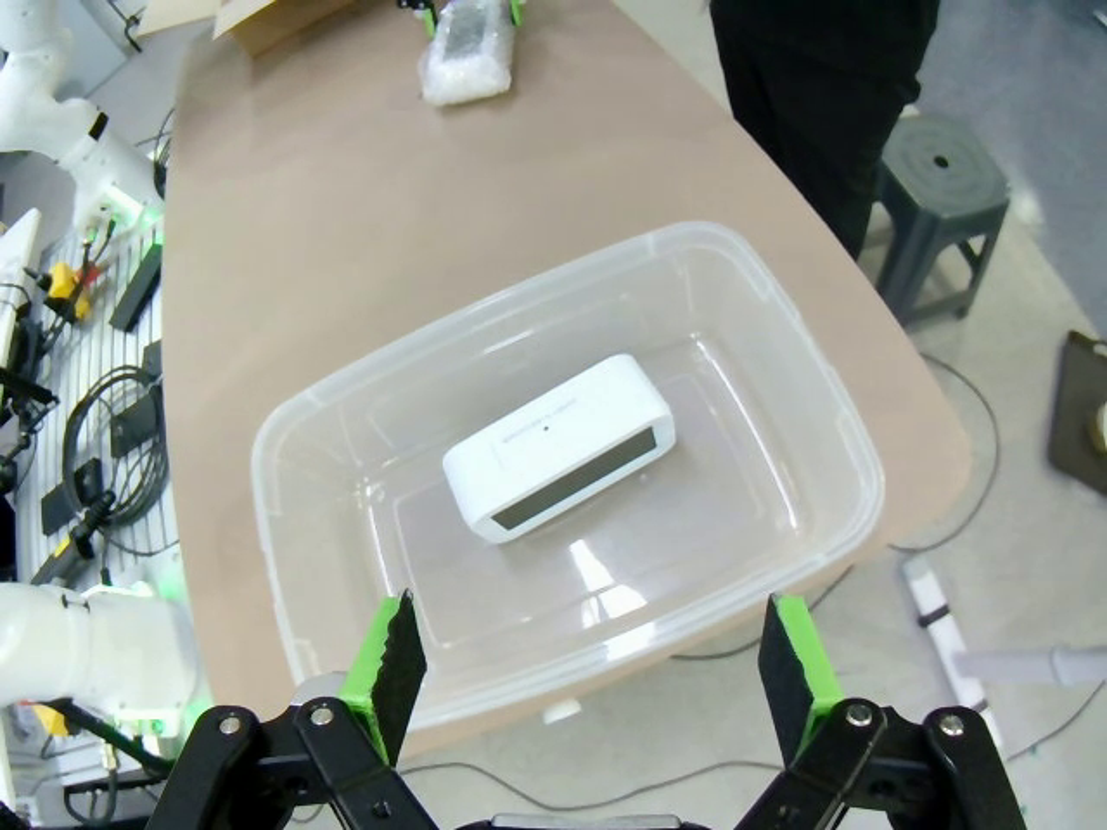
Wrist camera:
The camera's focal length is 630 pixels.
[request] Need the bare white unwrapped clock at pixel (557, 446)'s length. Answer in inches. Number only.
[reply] 5
